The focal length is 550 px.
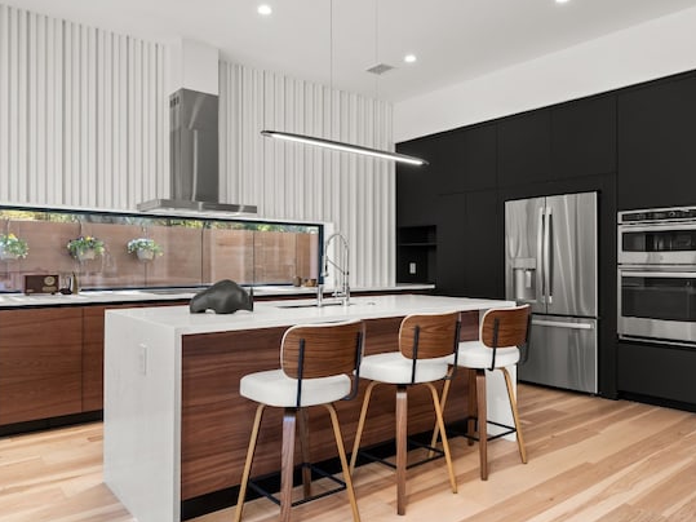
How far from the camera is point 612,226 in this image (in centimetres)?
467

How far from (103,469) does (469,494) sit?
1.95m

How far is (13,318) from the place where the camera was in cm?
361

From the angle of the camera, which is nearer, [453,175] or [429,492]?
[429,492]

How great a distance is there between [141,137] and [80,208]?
33.0 inches

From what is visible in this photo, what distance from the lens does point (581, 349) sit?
479 cm

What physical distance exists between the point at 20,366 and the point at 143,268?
4.92ft

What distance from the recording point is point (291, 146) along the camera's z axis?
589cm

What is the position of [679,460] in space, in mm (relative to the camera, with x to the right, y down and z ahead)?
(1959, 1178, 3261)

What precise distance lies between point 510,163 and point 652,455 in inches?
118

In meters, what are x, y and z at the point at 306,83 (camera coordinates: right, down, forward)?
(-0.46, -1.95, 6.02)

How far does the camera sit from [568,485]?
2.89 m

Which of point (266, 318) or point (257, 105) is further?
point (257, 105)

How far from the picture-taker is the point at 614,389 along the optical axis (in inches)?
182

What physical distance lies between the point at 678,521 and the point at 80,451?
3.27m

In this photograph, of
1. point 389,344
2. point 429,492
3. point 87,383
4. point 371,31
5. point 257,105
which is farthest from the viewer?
point 257,105

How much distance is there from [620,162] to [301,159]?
10.2ft

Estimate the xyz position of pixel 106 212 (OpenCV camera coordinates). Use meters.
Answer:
(-2.07, -0.41, 4.66)

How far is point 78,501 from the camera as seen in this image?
2646 millimetres

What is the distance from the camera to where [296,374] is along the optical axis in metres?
2.17

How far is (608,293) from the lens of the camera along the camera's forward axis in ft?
15.3

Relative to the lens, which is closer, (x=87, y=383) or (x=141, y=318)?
(x=141, y=318)

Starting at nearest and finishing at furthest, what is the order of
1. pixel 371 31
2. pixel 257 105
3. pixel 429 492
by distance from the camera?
pixel 429 492
pixel 371 31
pixel 257 105
